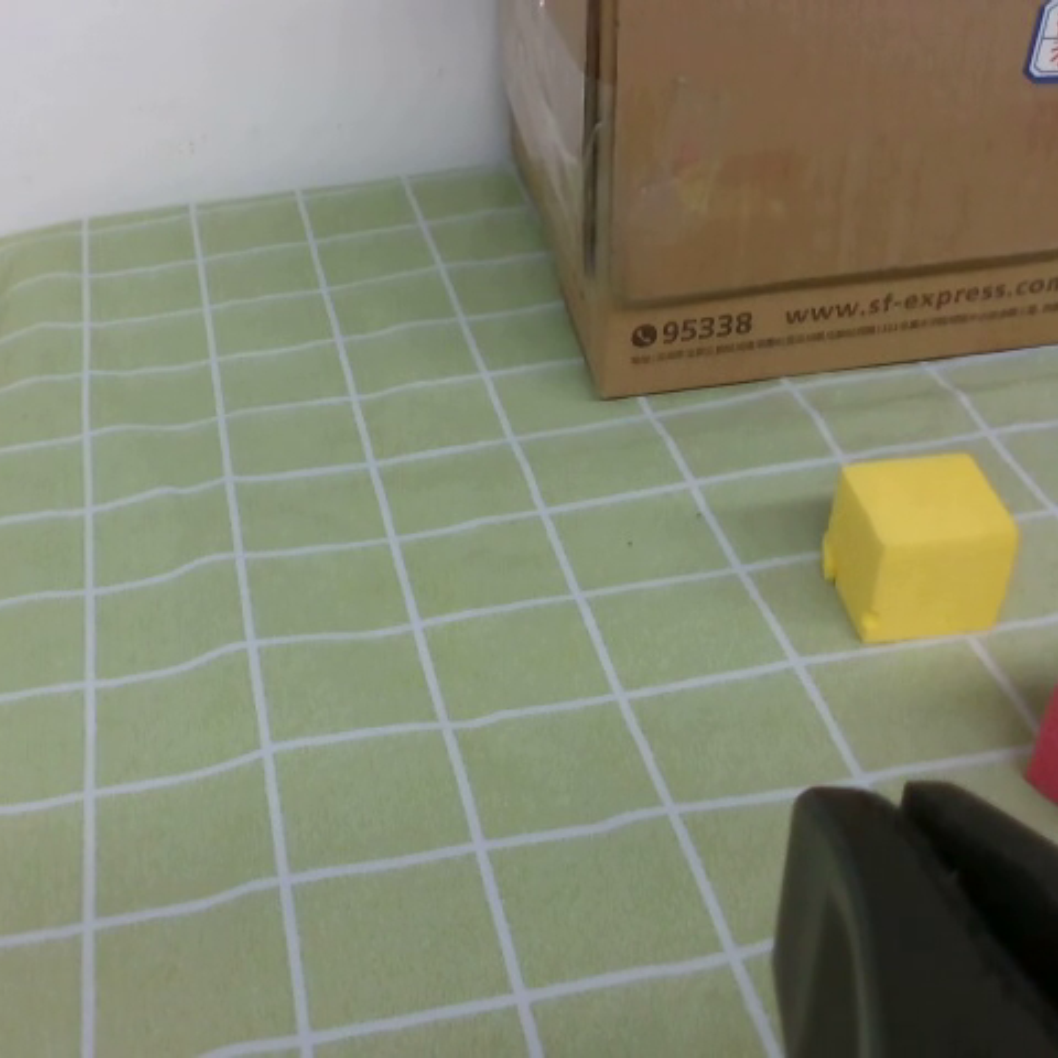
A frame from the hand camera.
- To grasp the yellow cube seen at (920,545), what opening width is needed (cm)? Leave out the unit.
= 5.2
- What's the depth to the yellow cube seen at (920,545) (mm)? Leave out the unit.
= 338
